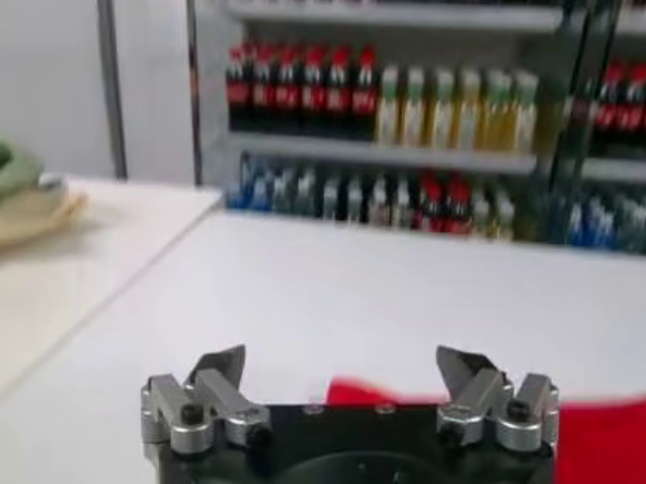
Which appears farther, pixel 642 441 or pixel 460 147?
pixel 460 147

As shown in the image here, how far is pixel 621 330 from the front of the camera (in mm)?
446

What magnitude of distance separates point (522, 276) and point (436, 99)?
905 millimetres

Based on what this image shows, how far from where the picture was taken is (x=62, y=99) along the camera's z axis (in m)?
2.068

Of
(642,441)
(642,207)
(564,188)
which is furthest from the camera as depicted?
(642,207)

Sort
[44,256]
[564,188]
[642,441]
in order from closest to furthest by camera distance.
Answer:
[642,441] < [44,256] < [564,188]

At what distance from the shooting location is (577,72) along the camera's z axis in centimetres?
115.9

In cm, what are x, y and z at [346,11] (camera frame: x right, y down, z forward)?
(6.0, -58.4, 125.0)

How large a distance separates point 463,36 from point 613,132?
53.3 centimetres

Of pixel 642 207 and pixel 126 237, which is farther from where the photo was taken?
pixel 642 207

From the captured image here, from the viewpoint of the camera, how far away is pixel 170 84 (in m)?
2.037

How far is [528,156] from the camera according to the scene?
132.6cm

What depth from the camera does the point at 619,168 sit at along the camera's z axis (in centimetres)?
128.4

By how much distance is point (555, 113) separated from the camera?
1231mm

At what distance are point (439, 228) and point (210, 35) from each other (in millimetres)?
827

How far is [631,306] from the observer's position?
0.486 meters

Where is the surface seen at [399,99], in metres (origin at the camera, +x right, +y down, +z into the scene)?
(0.206, -0.386, 1.347)

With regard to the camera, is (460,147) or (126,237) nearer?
(126,237)

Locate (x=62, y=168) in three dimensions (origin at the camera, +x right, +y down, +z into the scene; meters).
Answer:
(-1.178, -0.331, 2.187)

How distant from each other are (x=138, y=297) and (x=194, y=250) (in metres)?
0.108

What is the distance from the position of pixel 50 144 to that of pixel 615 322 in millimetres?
2306

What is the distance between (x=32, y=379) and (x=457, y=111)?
3.988 ft

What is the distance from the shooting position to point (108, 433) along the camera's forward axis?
0.309 m
